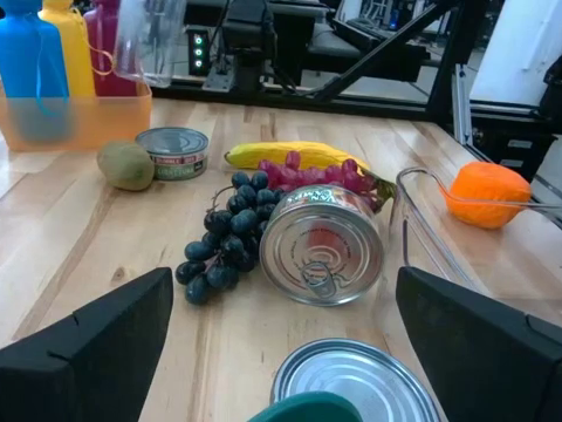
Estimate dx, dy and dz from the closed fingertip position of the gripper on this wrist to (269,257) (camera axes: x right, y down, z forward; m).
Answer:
(-0.010, 0.011, 0.151)

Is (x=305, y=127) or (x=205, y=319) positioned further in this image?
(x=305, y=127)

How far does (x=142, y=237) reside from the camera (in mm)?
330

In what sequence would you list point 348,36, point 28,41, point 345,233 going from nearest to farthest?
point 345,233, point 28,41, point 348,36

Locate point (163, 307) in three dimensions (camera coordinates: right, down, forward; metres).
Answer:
(-0.030, 0.025, 0.095)

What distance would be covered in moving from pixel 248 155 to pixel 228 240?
0.200m

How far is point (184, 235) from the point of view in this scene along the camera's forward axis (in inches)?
13.45

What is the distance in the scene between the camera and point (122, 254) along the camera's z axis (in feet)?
1.007

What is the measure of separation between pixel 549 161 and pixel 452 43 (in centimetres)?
39.9

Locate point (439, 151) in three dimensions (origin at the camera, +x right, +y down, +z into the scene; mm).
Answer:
(251, -94, 623)

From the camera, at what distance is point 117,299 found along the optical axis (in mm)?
80

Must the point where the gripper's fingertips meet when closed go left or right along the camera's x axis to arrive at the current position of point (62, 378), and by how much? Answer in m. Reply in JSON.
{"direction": "left", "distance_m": 0.034}

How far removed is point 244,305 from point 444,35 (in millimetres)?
703

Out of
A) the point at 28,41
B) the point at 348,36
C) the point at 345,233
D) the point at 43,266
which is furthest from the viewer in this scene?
the point at 348,36

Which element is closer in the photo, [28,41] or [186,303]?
[186,303]

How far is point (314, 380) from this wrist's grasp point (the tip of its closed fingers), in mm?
114

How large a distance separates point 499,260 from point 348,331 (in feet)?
0.645

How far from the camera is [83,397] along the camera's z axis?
5.9cm

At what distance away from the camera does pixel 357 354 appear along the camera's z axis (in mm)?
210

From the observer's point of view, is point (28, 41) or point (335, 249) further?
point (28, 41)

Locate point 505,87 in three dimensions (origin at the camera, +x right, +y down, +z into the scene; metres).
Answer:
(0.513, -0.284, 0.909)

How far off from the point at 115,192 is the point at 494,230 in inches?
16.08

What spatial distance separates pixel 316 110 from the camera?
0.726 metres

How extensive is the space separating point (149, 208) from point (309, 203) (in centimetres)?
19.9

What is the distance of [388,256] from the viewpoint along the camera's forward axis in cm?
34.3

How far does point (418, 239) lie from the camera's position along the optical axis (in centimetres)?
36.9

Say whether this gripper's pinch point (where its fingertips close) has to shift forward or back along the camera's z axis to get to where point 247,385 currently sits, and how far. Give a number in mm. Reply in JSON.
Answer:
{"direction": "forward", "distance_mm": 114}
